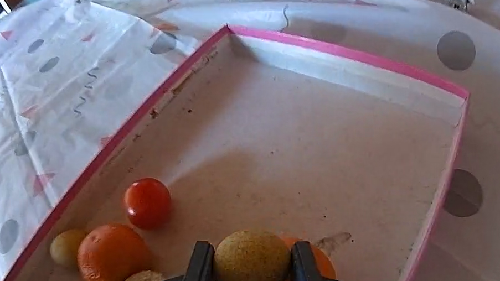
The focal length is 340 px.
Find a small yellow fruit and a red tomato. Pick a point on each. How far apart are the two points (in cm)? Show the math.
Small yellow fruit: at (63, 249), depth: about 17.7 cm
Red tomato: at (146, 199), depth: about 18.3 cm
Gap in the image plane: about 6.3 cm
Depth gap = 18.3 - 17.7 = 0.6 cm
Straight-line distance = sqrt(gap in the image plane^2 + depth gap^2) = sqrt(6.3^2 + 0.6^2) = 6.3 cm
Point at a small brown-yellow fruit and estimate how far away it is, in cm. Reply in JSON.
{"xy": [251, 264], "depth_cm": 10.5}
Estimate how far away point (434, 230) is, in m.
0.16
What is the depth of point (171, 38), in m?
0.32
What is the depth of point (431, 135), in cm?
18.7
